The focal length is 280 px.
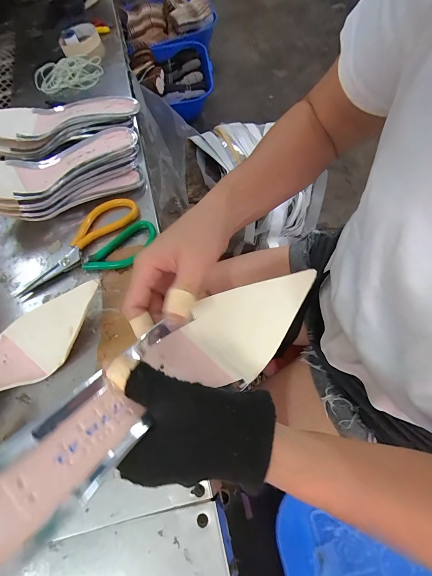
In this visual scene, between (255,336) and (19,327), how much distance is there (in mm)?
282

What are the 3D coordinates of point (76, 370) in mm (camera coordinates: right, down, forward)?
(-159, 94, 316)

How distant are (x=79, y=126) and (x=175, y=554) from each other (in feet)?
1.822

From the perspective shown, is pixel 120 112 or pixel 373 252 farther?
pixel 120 112

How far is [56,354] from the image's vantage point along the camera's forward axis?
0.313 meters

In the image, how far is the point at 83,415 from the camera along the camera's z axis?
16.7 centimetres

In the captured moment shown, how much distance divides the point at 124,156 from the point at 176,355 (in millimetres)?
314

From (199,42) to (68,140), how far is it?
1588 mm

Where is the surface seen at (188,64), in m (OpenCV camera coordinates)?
(-0.146, -1.191, 1.476)

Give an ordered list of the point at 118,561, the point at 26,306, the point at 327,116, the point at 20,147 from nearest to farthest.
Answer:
the point at 118,561 < the point at 327,116 < the point at 26,306 < the point at 20,147

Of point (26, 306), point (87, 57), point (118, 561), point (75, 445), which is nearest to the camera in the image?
point (75, 445)

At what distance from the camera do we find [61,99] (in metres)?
0.519

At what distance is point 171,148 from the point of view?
1.108 metres

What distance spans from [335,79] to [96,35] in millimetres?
566

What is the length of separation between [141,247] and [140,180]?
0.110 metres

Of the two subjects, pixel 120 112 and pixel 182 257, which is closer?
pixel 182 257

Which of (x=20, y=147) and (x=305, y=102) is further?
(x=20, y=147)

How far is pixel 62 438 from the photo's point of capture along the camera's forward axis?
15.9 centimetres

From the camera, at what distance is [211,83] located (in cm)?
148.8

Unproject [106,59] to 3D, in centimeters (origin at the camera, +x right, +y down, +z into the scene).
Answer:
(-22.0, -46.1, 55.8)

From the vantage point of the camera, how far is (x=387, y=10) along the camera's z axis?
0.194 metres

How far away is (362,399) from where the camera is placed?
35.5 centimetres

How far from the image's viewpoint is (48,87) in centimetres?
53.6
